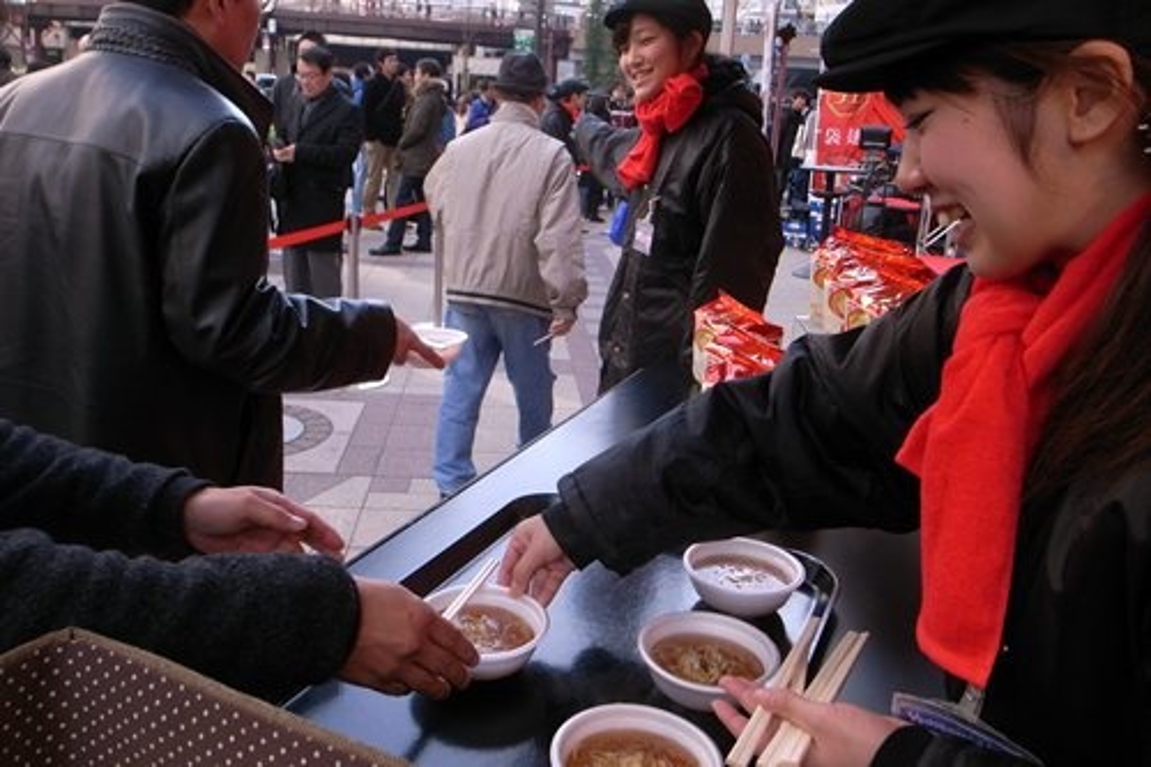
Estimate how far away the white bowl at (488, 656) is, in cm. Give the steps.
Opposite edges: (455, 585), (509, 676)
True size ~ 14.9 cm
Size in the image = sqrt((509 - 455)**2 + (676 - 585)**2) = 106 px
Focal length ~ 950 px
Distance from the camera = focal length * true size / size in the image = 950 * 14.9 / 106 = 133.5 cm
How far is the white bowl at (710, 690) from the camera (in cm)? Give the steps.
Opposite edges: (641, 658), (781, 658)
True size ~ 19.4 cm
Size in the image = 781 - 641 = 140 px
Distance from the camera = focal length * true size / size in the image = 950 * 19.4 / 140 = 131.6 cm
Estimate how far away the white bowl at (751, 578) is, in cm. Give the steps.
Opposite edges: (685, 571), (805, 571)
True size ~ 19.0 cm
Size in the image = 805 - 685 = 120 px
Distance from the camera = focal length * true size / size in the image = 950 * 19.0 / 120 = 150.4 cm
